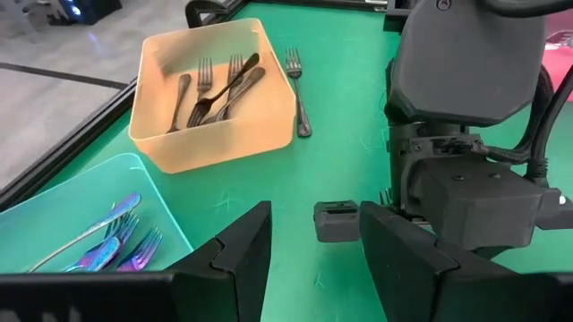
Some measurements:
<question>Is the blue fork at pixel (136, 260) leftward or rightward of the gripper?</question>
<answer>Relative to the end effector, the blue fork at pixel (136, 260) falls on the left.</answer>
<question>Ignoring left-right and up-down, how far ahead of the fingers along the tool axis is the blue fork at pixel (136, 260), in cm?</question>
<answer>The forward distance from the fingertips along the gripper's pointing direction to the blue fork at pixel (136, 260) is 12.2 cm.</answer>
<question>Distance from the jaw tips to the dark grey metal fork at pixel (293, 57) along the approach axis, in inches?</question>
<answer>The gripper's remaining advance to be level with the dark grey metal fork at pixel (293, 57) is 17.3 in.</answer>
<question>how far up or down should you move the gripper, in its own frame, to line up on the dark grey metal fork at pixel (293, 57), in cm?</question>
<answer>The up/down move of the end effector in its own frame that lines it up with the dark grey metal fork at pixel (293, 57) is 5.7 cm up.</answer>
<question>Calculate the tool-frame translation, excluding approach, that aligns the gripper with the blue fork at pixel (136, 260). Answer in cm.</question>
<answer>The sideways and vertical offset from the gripper's axis to the blue fork at pixel (136, 260) is 15.2 cm left and 12.0 cm down.</answer>
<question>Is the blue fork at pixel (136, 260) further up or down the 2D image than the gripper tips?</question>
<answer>The blue fork at pixel (136, 260) is further down in the 2D image.</answer>
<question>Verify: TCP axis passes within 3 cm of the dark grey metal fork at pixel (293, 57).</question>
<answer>no</answer>
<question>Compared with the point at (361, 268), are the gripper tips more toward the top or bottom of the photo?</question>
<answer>The gripper tips are closer to the top edge than the point at (361, 268).</answer>
